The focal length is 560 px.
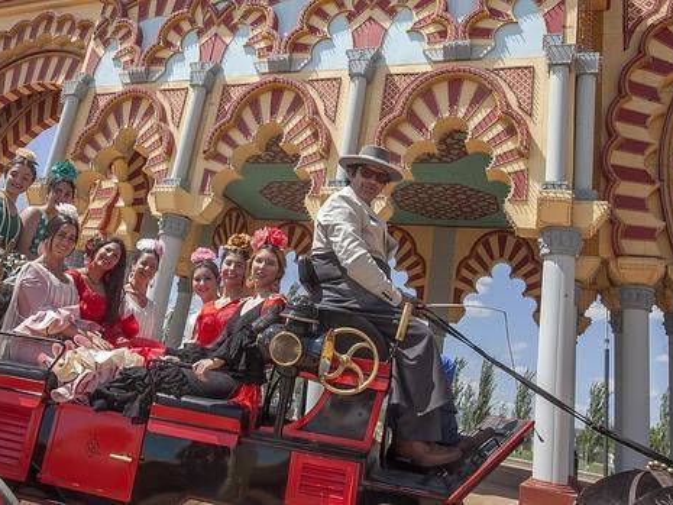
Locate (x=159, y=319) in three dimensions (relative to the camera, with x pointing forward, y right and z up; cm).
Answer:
(781, -252, -95)

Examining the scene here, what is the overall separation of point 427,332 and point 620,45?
7.30 m

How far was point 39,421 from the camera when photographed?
239 cm

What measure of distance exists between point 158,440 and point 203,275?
140 centimetres

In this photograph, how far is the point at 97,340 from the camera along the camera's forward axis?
9.17ft

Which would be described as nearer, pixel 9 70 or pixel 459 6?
pixel 459 6

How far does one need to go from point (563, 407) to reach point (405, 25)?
271 inches

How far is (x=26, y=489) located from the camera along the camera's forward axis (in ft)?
7.78

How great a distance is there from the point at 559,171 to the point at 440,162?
3102 millimetres

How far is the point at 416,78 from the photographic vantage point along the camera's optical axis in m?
7.48

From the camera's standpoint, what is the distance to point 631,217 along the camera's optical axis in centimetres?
723

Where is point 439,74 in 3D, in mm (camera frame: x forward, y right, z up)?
(7384, 1340, 2334)

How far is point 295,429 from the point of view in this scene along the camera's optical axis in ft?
7.57

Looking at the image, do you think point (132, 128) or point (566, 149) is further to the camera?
point (132, 128)

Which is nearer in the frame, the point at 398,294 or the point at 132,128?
the point at 398,294

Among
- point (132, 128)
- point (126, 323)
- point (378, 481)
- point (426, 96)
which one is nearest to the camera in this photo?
point (378, 481)

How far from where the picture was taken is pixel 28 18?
40.1 feet

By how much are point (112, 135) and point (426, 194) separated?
5.80 meters

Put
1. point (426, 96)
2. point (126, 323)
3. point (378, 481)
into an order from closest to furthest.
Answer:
point (378, 481)
point (126, 323)
point (426, 96)

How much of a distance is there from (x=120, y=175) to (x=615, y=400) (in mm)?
8515

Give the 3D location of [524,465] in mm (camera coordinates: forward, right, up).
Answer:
(14983, 4944, -5610)

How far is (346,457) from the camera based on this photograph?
2.22 metres

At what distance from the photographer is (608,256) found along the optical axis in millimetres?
7196
